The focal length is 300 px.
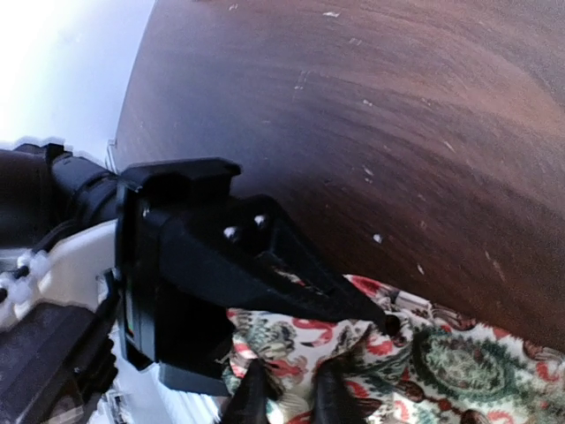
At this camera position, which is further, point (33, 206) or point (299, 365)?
point (33, 206)

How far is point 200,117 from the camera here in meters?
0.23

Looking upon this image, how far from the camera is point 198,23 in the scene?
25.8 cm

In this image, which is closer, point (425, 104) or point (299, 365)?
point (299, 365)

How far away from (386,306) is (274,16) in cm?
18.0

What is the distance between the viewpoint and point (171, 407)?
288mm

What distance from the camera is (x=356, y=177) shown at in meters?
0.12

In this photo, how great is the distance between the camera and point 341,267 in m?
0.13

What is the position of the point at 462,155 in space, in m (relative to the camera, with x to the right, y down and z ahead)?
(0.061, -0.019, 0.091)

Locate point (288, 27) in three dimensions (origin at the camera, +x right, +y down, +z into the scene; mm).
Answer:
(1, -109, 157)

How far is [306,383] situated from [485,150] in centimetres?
9.2

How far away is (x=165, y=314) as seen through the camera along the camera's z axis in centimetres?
10.5

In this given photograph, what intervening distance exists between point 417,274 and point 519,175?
5.1cm

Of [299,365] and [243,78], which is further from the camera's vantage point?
[243,78]

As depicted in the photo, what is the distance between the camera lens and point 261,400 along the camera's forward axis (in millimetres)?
62

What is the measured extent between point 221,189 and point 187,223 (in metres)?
0.04

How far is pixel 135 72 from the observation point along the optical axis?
1.469ft
